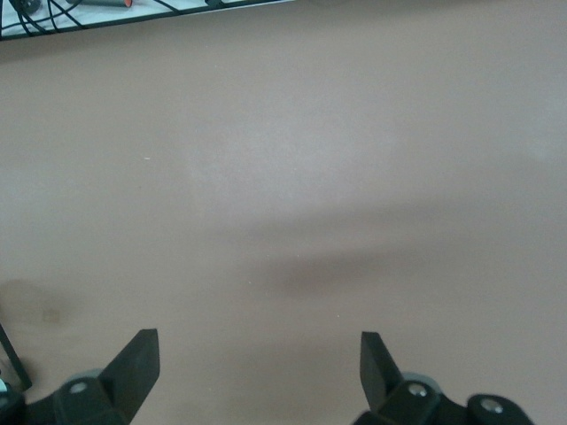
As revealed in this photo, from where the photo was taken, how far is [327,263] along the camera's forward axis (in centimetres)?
55.4

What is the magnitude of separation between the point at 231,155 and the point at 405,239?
0.307m

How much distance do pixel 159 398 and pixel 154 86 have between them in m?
0.528

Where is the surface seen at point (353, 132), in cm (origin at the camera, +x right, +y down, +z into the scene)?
(10.6, -12.7, 53.2)

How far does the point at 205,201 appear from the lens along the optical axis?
55.4cm

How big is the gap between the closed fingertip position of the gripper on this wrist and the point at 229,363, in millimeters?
466

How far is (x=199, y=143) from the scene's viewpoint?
0.546 m

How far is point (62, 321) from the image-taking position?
1.928 feet

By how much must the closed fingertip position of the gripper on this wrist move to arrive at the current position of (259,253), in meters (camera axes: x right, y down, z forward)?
(-0.032, 0.005, 0.394)

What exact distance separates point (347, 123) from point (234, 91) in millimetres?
184

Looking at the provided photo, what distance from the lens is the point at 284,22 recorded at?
52.0cm

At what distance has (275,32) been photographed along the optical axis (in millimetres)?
523

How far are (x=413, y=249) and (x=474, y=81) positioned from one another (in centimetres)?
27.2

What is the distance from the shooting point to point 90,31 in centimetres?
53.6

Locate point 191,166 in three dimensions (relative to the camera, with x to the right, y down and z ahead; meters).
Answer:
(-0.151, -0.075, 0.550)

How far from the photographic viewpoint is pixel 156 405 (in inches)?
23.38

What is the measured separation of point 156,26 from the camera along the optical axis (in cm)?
53.0

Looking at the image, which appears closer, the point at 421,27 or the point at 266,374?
the point at 421,27

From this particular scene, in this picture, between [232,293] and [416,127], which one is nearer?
[416,127]

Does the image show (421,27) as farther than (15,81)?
No

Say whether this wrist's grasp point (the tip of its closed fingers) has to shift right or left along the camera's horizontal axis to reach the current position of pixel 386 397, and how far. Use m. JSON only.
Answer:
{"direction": "right", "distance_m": 0.044}

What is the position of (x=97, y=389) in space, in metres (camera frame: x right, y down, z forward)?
(-0.060, 0.056, 0.108)

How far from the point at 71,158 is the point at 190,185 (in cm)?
20.3

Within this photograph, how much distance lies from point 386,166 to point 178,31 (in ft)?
1.270

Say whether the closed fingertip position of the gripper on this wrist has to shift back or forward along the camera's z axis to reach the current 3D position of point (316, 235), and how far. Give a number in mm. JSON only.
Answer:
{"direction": "forward", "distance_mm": 387}
